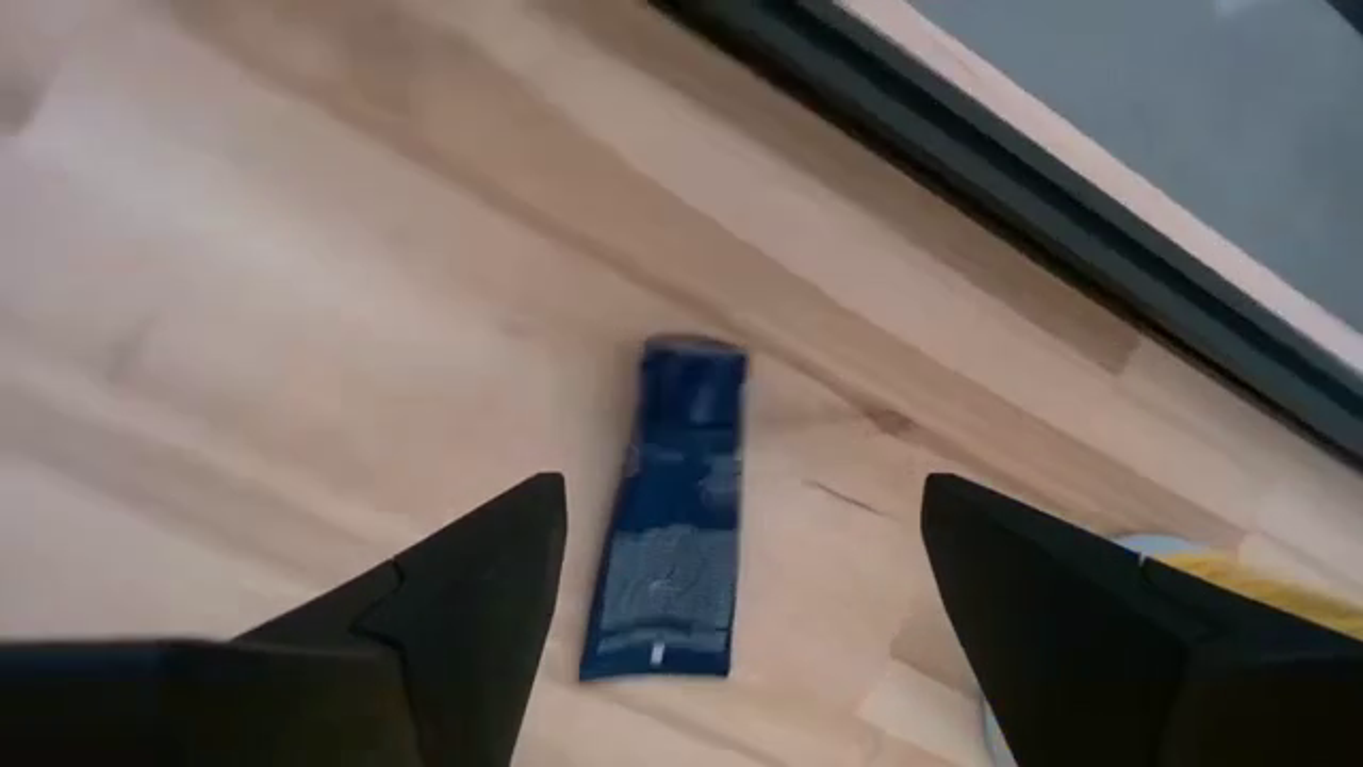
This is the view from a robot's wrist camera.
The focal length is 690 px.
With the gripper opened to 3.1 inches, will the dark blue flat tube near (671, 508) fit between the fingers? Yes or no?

Yes

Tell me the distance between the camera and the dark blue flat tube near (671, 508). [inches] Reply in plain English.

The range from the camera to the dark blue flat tube near (671, 508) is 7.1 inches.

